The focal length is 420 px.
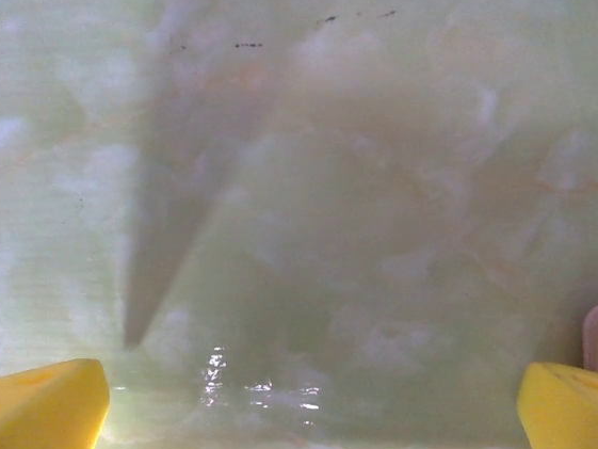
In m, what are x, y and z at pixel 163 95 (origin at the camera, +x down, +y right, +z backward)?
(-0.027, -0.028, -0.087)

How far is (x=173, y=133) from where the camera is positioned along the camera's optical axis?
3.49 inches

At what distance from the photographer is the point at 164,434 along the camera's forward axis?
10.1 cm

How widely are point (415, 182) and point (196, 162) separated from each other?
0.05 meters

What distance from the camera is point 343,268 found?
9.1 centimetres

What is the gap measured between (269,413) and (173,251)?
44mm

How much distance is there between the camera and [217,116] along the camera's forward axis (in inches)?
3.44

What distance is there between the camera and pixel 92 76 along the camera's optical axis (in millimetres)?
88

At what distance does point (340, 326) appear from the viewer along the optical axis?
9.3 centimetres

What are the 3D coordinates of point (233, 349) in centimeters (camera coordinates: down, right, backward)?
(2.8, -1.5, -9.6)

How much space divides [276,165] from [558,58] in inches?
2.35

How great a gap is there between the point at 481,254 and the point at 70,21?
98mm

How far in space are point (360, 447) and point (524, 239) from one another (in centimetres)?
6.0

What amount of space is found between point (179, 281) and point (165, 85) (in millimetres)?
42

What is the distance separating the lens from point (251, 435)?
0.10 meters

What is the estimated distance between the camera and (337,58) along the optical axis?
84 mm

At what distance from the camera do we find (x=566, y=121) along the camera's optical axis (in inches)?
3.24

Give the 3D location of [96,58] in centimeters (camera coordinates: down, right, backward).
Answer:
(-3.5, -4.2, -8.7)
